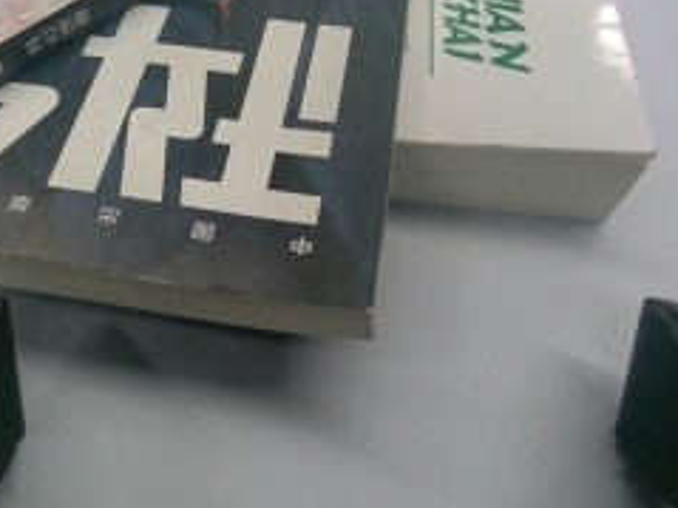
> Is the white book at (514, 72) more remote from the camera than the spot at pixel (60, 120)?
Yep.
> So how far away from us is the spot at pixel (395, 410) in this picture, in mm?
Around 99 millimeters.
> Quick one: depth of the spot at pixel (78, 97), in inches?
Around 4 inches.
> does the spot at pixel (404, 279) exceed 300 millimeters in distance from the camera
Nope.
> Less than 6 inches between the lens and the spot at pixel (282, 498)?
Yep.
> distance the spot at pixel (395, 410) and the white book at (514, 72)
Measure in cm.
Around 6 centimeters.
